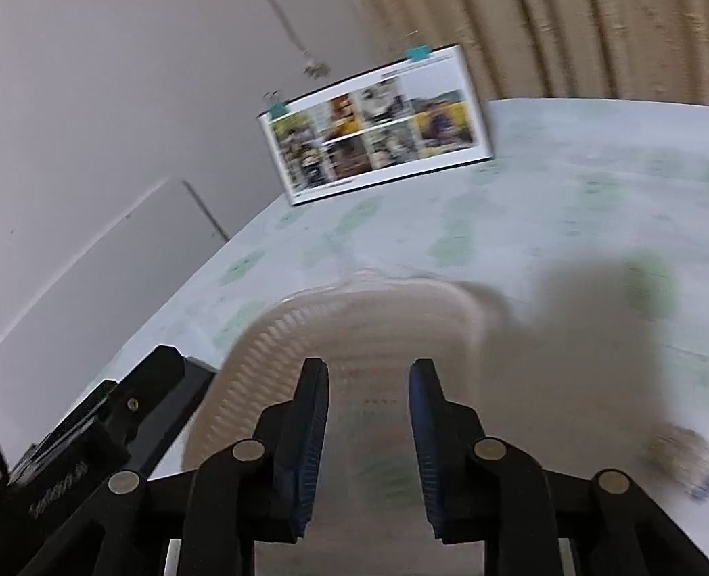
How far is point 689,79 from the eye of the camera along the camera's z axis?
22.06 inches

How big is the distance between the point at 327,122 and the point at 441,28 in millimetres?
672

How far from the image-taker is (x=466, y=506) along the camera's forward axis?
6.9 centimetres

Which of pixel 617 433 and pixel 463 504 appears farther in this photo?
pixel 617 433

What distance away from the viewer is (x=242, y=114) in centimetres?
99.0

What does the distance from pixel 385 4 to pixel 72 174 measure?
94.3 cm

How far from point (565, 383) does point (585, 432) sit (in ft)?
0.121

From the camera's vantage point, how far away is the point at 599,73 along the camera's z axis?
67.8 centimetres

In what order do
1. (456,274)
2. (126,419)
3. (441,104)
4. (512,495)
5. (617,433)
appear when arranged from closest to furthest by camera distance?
(512,495) < (126,419) < (617,433) < (456,274) < (441,104)

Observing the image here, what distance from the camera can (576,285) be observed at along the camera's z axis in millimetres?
275

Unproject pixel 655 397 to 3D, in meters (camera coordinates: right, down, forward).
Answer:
(0.173, 0.067, 0.189)

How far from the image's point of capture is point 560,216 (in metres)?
0.334

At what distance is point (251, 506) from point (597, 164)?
42.6 cm

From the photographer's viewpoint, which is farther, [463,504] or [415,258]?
[415,258]

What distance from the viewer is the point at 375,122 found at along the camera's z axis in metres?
0.486

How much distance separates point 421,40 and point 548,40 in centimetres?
40.6

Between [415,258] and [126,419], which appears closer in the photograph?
[126,419]

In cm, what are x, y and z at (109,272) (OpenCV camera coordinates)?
(-59.1, -3.1, 87.9)

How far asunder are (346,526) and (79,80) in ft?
3.287

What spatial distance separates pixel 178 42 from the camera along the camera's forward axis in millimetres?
826

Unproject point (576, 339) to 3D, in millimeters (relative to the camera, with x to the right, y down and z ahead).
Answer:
(145, 36, 245)

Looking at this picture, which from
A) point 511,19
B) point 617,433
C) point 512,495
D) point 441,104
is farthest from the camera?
point 511,19

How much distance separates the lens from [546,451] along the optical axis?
20.3cm
